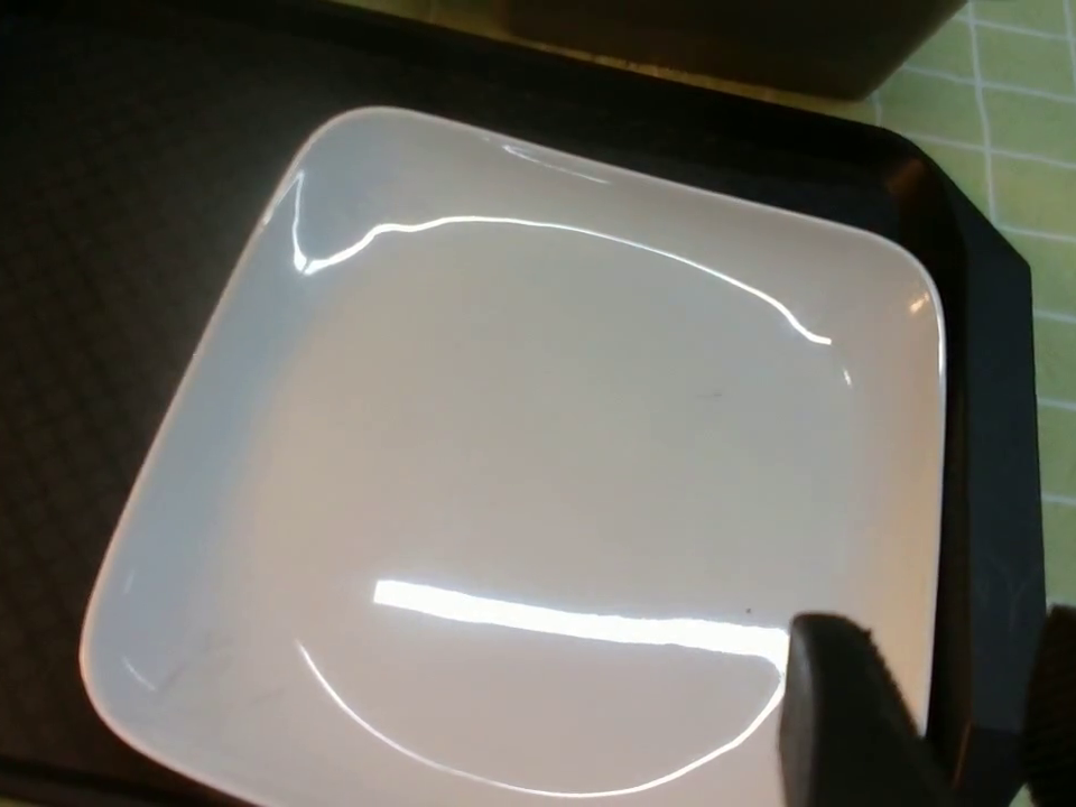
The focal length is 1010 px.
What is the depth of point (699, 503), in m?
0.338
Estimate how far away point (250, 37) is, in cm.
40.4
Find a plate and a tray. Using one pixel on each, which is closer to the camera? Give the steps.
Plate: pixel (547, 446), depth ≈ 34.0 cm
Tray: pixel (80, 132), depth ≈ 37.4 cm
Depths: 34.0 < 37.4
Closer to the camera: plate
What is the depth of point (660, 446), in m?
0.345
